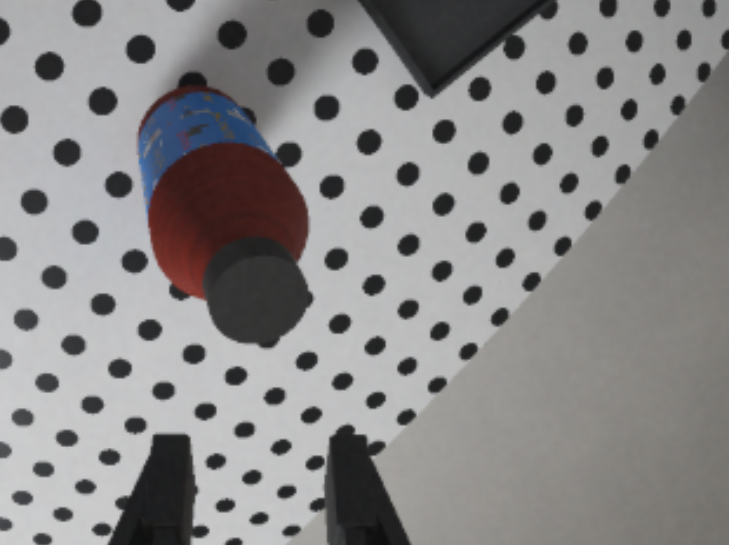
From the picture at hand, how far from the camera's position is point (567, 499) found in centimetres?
221.3

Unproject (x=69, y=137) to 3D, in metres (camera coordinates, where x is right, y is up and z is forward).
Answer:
(-0.141, 0.066, 0.310)

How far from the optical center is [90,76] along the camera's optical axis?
300 mm

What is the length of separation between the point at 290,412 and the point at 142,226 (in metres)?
0.159

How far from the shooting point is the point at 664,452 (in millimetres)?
2297

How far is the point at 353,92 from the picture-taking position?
35.0 centimetres

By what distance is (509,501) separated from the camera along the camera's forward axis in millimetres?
2099

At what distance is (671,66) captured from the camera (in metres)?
0.410

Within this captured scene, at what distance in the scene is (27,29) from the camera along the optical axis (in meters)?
0.279

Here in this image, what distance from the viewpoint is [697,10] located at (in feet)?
1.303

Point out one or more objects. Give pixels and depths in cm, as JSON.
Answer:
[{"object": "bottle", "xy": [224, 214], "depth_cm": 21.3}]

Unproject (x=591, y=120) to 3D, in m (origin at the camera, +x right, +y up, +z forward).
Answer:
(0.141, 0.092, 0.408)
